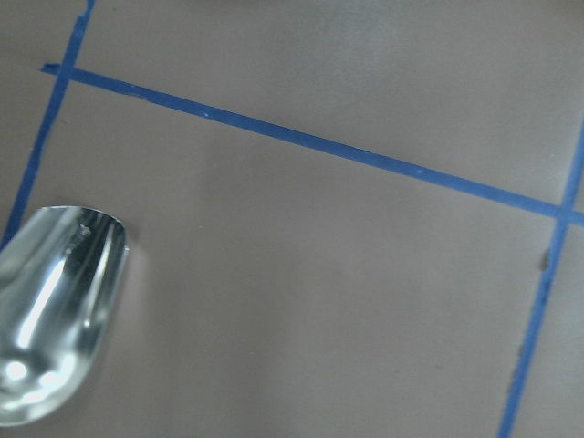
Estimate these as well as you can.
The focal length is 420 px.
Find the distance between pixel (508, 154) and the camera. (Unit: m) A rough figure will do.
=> The camera is 0.33 m from pixel (508, 154).
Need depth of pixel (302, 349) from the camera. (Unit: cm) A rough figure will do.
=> Around 32 cm.
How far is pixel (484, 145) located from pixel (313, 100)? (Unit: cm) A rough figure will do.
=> That's roughly 14 cm.
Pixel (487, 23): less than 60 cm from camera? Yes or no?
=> yes
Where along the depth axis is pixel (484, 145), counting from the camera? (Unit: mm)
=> 330 mm, roughly.
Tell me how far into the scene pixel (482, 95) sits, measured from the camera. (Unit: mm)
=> Looks like 331 mm.
